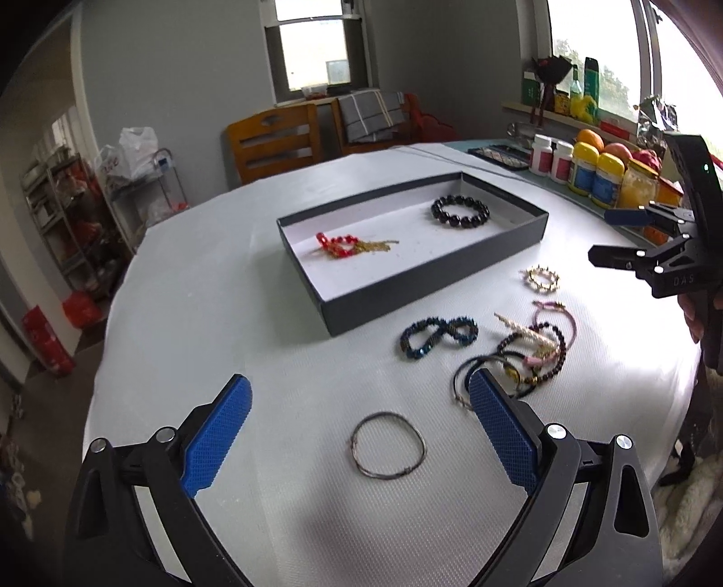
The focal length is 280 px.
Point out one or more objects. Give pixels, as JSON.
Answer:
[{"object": "thin dark bangle", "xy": [387, 444]}, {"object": "blue bead bracelet", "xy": [436, 336]}]

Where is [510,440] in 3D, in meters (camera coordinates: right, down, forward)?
(0.046, 0.044, 0.069)

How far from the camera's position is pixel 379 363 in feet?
0.676

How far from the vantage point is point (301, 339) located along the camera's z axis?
230mm

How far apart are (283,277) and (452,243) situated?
0.195 m

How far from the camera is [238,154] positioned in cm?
105.1

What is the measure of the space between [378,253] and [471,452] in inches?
8.73

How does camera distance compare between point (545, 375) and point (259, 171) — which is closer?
point (545, 375)

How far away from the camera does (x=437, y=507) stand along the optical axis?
4.89 inches

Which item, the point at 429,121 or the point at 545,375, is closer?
the point at 545,375

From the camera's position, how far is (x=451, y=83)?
1026mm

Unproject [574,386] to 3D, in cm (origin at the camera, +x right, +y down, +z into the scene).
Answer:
(16.7, 6.9, 16.2)

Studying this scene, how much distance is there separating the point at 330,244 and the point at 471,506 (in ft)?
0.931

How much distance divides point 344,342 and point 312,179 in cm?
42.4

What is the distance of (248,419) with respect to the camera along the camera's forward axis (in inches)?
7.03

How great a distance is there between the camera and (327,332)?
0.766 feet

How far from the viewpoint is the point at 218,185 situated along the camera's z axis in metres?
1.142

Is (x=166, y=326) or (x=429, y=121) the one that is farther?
(x=429, y=121)
